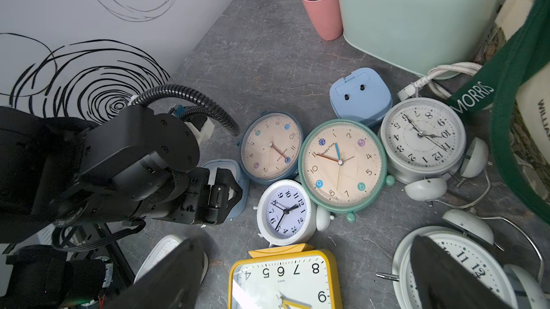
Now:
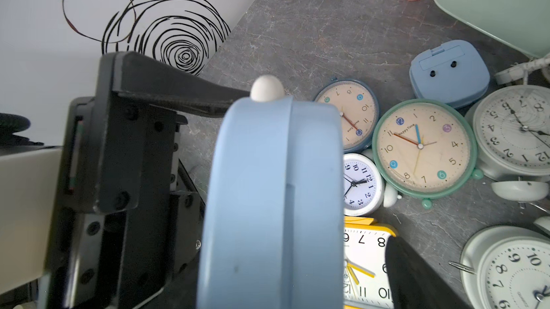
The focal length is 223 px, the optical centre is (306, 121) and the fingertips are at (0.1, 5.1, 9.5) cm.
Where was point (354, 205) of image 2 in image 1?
[288, 234]
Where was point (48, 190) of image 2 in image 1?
out of view
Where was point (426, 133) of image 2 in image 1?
[345, 149]
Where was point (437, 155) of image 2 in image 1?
[355, 169]
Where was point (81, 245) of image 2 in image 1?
out of view
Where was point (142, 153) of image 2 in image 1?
out of view
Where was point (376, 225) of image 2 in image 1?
[308, 250]
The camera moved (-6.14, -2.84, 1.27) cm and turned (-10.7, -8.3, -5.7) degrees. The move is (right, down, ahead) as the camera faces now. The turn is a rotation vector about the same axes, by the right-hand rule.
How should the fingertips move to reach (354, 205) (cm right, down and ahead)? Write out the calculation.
Match in image 1: (288, 234)
Lens distortion: small
Without the rotation = (288, 234) rotated by (10.7, 8.3, 5.7) degrees = (312, 185)
Disparity in x = 312 − 354 = -42 px
Pixels from centre = 312 − 306 = 6 px
Depth = (focal length × move right − pixels from centre × move ahead) / disparity = (223 × (-6.14) − 6 × 1.27) / (-42) = (-1369.22 − 7.62) / (-42) = -1376.84 / (-42) = 32.8 cm
Right of the camera ≈ 7.2 cm
Down from the camera ≈ 11.6 cm
Offset = (right, down, depth) − fingertips = (7.2, 11.6, 32.8) − (0.1, 5.1, 9.5) = (7.1, 6.5, 23.3) cm
Between the fingers? no
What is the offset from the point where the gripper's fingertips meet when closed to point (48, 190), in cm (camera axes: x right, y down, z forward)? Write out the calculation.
Match in image 1: out of view, so can't triangulate
Depth ≈ 9.6 cm
Right of the camera ≈ -11.1 cm
Down from the camera ≈ 2.8 cm
Offset = (right, down, depth) − fingertips = (-11.1, 2.8, 9.6) − (0.1, 5.1, 9.5) = (-11.2, -2.3, 0.1) cm
Between the fingers? no
